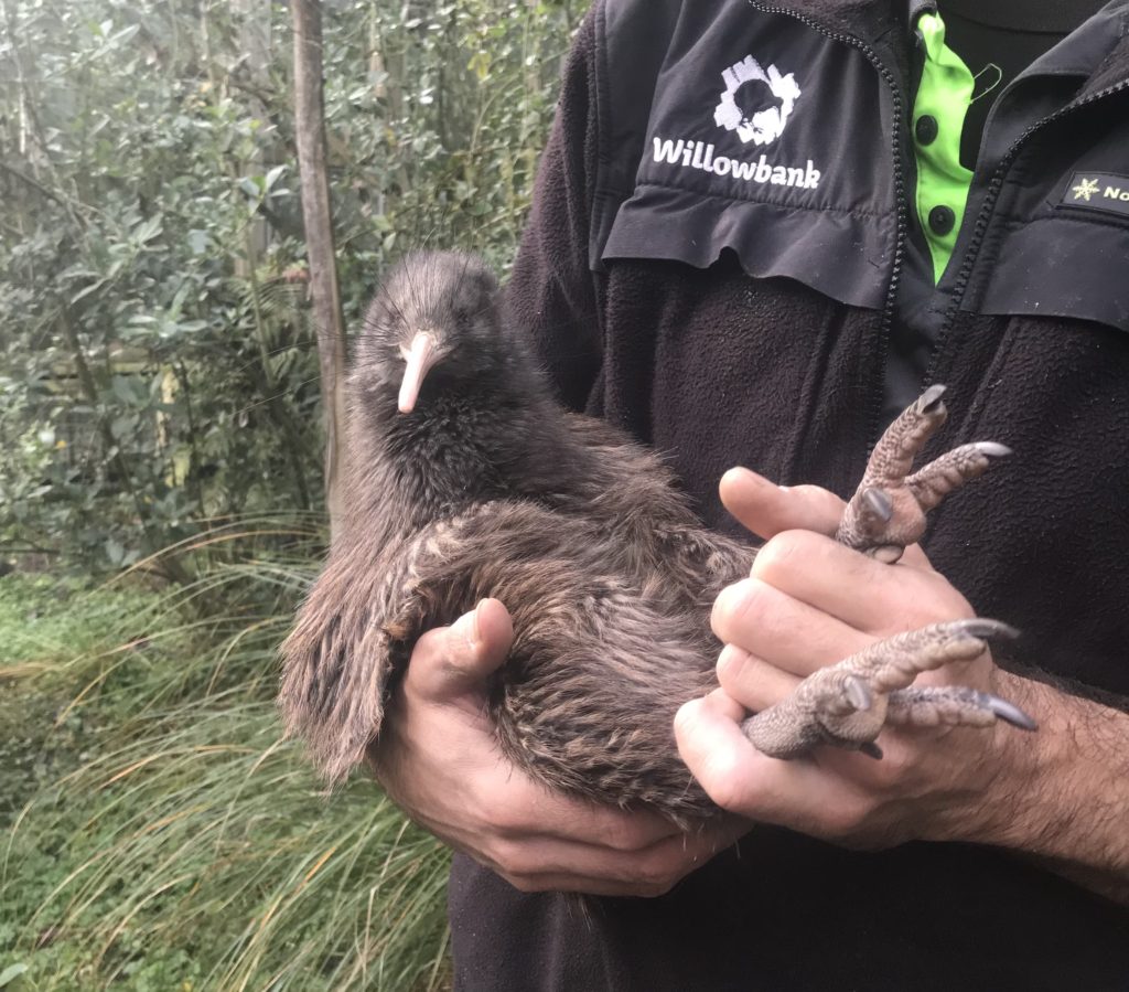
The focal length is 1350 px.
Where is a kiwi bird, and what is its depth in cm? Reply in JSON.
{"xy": [572, 563], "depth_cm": 56.9}
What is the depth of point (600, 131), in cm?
59.9
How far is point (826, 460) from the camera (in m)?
0.56
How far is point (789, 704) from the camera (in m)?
0.45
